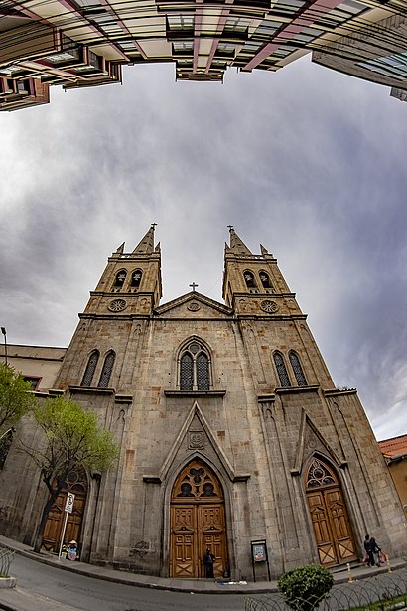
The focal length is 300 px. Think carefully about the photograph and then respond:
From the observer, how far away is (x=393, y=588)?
10289mm

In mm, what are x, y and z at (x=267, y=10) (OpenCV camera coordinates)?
(2019, -9299, 9359)

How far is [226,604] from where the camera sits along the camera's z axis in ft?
34.2

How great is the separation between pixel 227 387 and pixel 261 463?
179 inches

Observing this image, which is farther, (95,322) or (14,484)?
(95,322)

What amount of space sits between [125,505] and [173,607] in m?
5.27

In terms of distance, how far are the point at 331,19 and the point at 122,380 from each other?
18478mm

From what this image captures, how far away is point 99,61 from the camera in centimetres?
1303

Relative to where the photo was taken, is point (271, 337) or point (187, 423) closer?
point (187, 423)

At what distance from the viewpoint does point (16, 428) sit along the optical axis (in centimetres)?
1634

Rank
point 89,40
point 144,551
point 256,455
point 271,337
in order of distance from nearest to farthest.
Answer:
point 89,40 → point 144,551 → point 256,455 → point 271,337

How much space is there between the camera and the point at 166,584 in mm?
11836

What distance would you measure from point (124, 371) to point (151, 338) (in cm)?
318

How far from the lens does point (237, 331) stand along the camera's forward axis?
21.6 m

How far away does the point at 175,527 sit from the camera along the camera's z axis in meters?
14.2

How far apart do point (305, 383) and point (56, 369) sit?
1706 cm

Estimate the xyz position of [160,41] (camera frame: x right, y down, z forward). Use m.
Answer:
(-1.68, -10.26, 11.53)

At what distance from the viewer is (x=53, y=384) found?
755 inches

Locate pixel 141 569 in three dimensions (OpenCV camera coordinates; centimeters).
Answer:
(-271, 1152, 1295)

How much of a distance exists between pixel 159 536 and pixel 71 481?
5.27 metres

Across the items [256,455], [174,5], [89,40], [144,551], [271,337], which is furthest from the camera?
[271,337]

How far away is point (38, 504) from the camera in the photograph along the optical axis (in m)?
14.5

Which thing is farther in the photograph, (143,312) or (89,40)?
(143,312)
